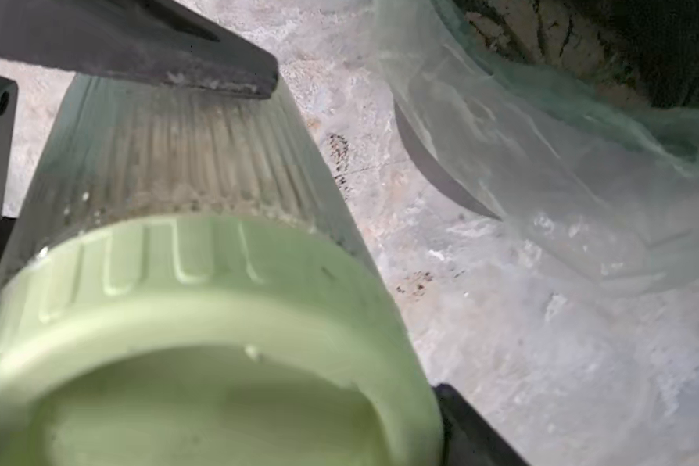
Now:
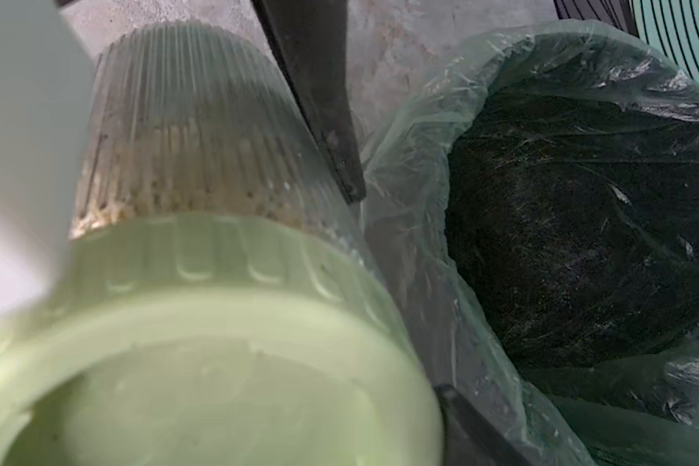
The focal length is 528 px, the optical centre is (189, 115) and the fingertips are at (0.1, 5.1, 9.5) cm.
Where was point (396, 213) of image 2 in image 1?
[417, 66]
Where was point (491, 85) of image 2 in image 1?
out of view
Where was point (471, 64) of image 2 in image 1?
out of view
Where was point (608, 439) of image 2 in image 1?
out of view
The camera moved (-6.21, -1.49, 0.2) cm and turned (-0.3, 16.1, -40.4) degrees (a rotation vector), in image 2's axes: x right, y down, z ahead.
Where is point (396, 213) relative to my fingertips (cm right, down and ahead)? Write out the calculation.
Same point in image 1: (417, 66)
Lens distortion: small
With the camera's turn undone = (417, 66) rotated by (0.3, -16.1, 40.4) degrees = (247, 167)
Shift in x = 247 - 396 = -149 px
Pixels from centre = 247 - 189 = 58 px
Depth = (focal length · move right - pixels from centre · move ahead) / shift = (528 · (-6.21) - 58 · 0.2) / (-149) = (-3278.88 - 11.6) / (-149) = -3290.48 / (-149) = 22.1 cm
Right of the camera ≈ 8.7 cm
Down from the camera ≈ 3.8 cm
Offset = (right, down, depth) - fingertips = (8.7, 3.8, 22.1) - (0.1, 5.1, 9.5) = (8.6, -1.3, 12.6) cm
Is that point where the fingertips would close? no
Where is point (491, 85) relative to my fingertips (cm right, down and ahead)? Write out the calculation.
Same point in image 1: out of view, so can't triangulate
Estimated depth ≈ 26.4 cm
Right of the camera = (x - centre x) · depth / focal length = (491 - 189) · 26.4 / 528 = 15.1 cm
Down from the camera = (y - centre y) · depth / focal length = (85 - 115) · 26.4 / 528 = -1.5 cm
Offset = (right, down, depth) - fingertips = (15.1, -1.5, 26.4) - (0.1, 5.1, 9.5) = (15.0, -6.6, 16.9) cm
Is that point where the fingertips would close? no
